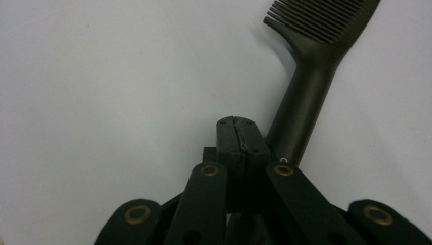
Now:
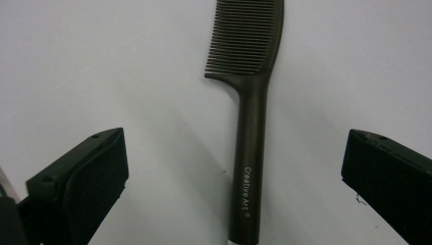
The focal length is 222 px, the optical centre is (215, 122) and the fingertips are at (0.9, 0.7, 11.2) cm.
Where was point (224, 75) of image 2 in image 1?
[289, 29]
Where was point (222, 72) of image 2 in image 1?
[287, 26]
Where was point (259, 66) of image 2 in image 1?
[335, 38]
